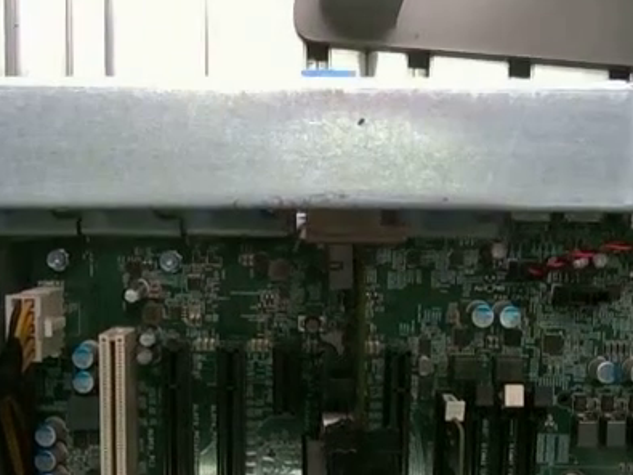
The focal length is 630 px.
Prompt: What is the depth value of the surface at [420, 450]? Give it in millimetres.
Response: approx. 233 mm

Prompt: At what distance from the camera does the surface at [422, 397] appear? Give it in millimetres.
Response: approx. 233 mm

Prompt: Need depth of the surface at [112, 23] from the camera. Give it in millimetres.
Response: approx. 244 mm

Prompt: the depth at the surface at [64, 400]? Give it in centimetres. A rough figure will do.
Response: approx. 23 cm

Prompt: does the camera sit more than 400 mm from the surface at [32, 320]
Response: no

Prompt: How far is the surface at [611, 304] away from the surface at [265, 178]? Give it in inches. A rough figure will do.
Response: approx. 8 in

